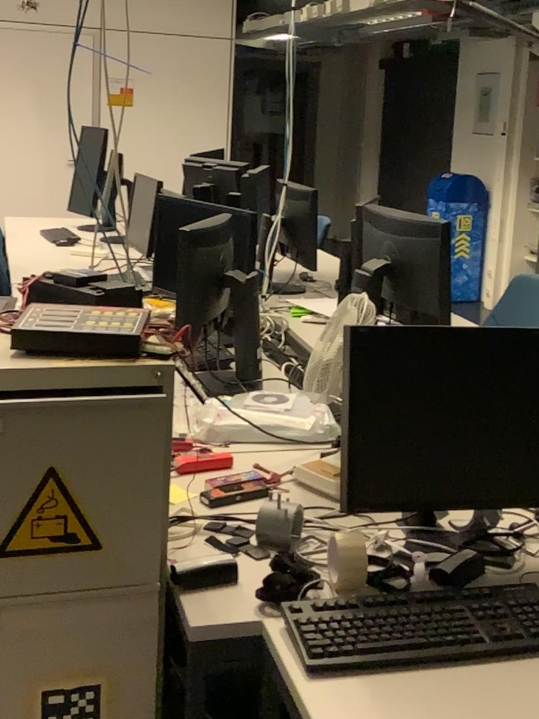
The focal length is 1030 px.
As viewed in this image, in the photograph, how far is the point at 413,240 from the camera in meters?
3.13

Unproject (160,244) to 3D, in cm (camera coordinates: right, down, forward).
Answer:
(-33, -35, 312)

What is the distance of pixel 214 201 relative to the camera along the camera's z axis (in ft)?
12.7

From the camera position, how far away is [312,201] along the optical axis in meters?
4.67

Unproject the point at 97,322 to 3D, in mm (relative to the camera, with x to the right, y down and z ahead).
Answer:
(-309, -66, 1874)

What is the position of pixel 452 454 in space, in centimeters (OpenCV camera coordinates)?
(34, 18, 196)

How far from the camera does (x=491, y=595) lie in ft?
5.90

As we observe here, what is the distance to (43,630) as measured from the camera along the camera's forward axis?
1792 mm

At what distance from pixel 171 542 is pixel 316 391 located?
0.91 m

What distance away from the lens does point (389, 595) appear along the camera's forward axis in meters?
1.78

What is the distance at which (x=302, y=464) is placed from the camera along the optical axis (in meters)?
2.38

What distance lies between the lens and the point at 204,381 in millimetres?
2825

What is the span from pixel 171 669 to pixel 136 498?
390mm

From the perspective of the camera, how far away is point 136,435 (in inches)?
69.6
